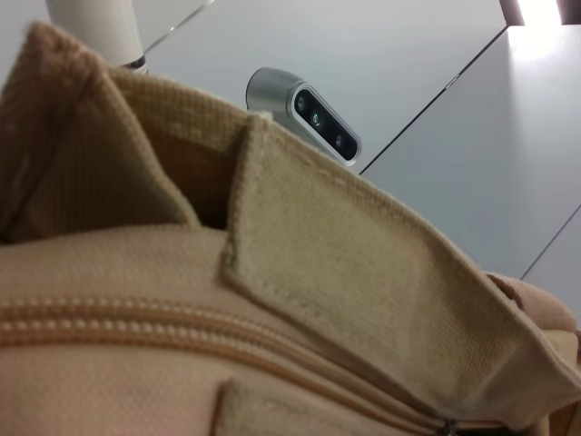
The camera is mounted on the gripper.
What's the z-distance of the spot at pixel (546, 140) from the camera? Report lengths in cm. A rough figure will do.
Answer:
87 cm
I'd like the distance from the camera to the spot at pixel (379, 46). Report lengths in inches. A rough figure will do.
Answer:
40 in
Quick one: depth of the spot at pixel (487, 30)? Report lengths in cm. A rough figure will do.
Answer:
116 cm
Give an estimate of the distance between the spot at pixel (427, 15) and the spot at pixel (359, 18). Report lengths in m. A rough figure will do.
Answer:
0.16 m
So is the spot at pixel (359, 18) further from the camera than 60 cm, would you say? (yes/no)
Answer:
Yes
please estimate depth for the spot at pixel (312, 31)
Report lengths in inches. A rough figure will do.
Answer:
37 in
